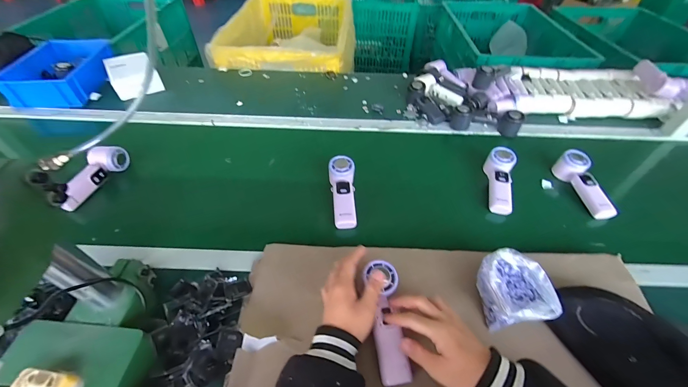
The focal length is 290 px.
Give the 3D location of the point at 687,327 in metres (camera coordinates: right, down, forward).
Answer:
(0.530, 0.207, 0.447)

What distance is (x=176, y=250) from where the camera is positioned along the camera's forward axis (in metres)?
0.533

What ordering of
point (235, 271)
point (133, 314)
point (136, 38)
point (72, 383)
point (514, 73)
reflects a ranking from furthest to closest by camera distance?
point (136, 38)
point (514, 73)
point (235, 271)
point (133, 314)
point (72, 383)

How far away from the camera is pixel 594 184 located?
623 millimetres

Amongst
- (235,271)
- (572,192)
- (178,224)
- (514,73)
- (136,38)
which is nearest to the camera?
(235,271)

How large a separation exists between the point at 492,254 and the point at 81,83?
3.701ft

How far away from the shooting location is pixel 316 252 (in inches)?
21.02

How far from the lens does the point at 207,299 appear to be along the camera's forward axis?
0.460 metres

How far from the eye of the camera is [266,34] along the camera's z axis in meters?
1.453

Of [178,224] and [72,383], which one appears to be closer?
[72,383]

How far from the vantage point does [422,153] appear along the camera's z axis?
2.821 feet

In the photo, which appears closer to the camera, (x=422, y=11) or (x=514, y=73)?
(x=514, y=73)

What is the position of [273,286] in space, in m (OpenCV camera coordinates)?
(-0.117, 0.156, 0.483)

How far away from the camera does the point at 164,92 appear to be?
0.891 m

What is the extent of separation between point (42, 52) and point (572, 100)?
5.351 feet

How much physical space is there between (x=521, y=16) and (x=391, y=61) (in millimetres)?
639

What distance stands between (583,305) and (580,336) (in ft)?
0.158

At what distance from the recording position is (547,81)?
0.908m

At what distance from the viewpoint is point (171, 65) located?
4.423 ft

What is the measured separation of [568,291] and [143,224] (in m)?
0.876

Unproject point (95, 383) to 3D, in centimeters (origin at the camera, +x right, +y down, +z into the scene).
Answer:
(-30.6, 23.3, 35.6)

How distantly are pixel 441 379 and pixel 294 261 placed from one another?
28.7cm

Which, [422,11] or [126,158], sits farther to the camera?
[422,11]
